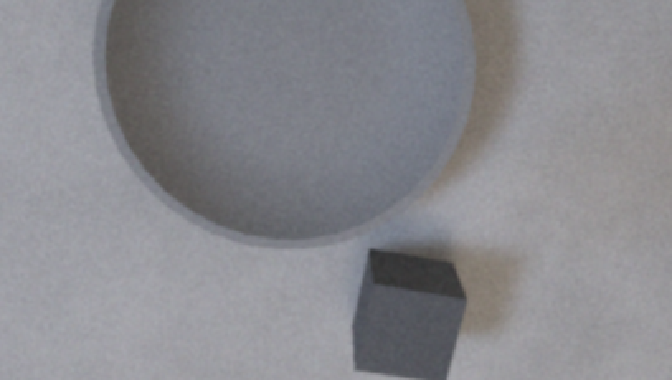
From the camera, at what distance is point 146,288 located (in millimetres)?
246

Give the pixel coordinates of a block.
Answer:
(406, 316)

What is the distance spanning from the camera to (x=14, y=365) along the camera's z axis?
25.3 cm

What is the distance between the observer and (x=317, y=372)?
255 millimetres

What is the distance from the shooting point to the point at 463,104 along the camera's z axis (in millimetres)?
208

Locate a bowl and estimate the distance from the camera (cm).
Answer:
[284, 60], 22.1 cm

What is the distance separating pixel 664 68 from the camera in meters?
0.226

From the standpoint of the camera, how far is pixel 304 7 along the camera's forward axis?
216mm

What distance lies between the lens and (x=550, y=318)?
0.250 m
